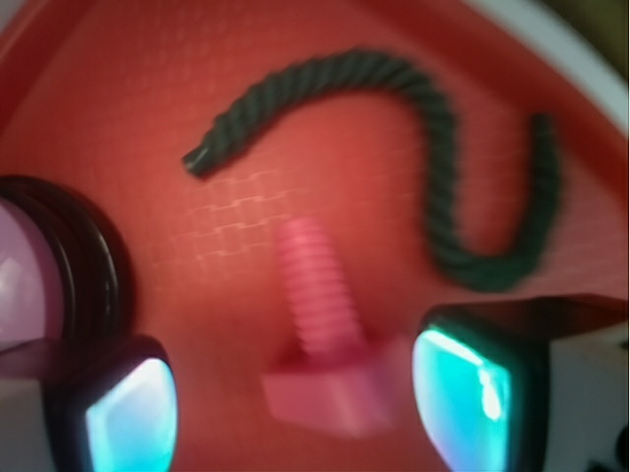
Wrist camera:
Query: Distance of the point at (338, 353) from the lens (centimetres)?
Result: 9.1 cm
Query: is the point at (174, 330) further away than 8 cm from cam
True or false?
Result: true
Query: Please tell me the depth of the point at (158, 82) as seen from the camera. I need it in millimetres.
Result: 118 mm
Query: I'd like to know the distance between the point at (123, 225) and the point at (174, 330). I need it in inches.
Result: 1.7 in
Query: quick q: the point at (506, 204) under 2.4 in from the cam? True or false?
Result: false
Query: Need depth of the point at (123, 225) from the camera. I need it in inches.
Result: 4.5 in
